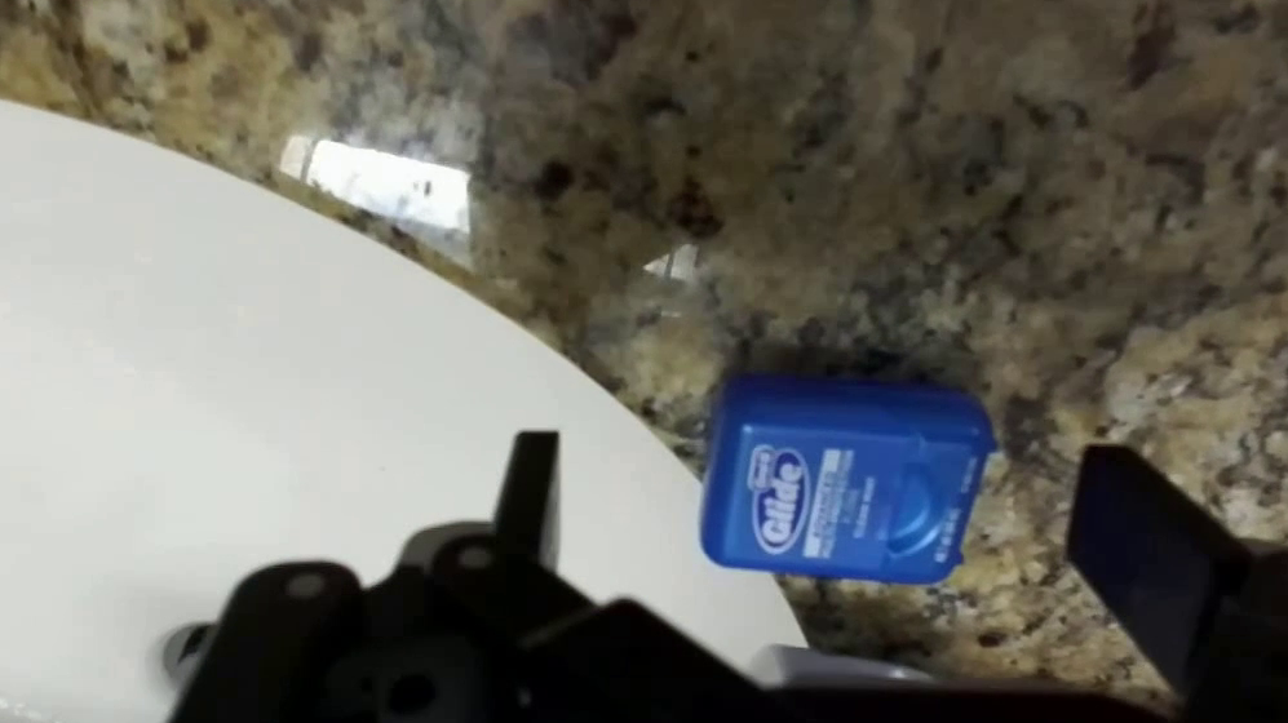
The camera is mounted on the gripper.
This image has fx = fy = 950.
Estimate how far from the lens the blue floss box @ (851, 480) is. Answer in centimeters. Roughly 17.7 centimeters from the viewpoint.
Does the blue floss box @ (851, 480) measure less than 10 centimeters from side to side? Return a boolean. True
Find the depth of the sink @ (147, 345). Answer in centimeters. 18.9 centimeters or so.
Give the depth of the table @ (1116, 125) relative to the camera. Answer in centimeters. The camera is 16.2 centimeters from the table @ (1116, 125).
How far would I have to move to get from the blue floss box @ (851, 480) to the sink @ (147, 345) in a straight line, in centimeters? The distance is about 14.1 centimeters.
